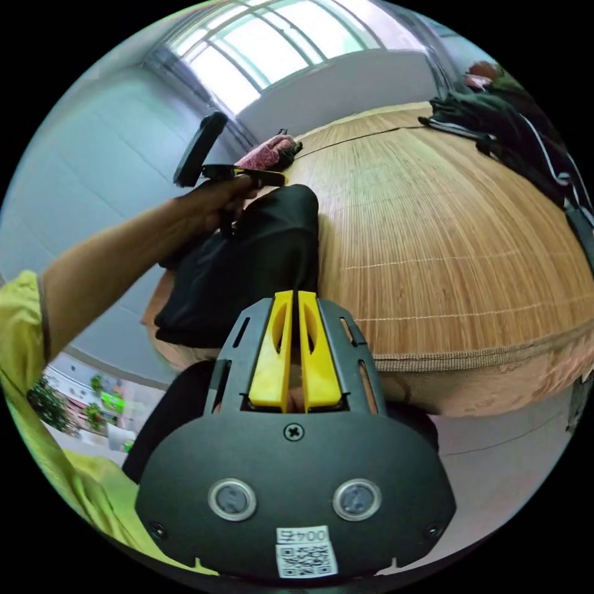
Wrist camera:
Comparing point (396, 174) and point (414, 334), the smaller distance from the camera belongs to point (414, 334).
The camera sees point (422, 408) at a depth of 12.0 cm.
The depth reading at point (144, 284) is 99.4 cm.
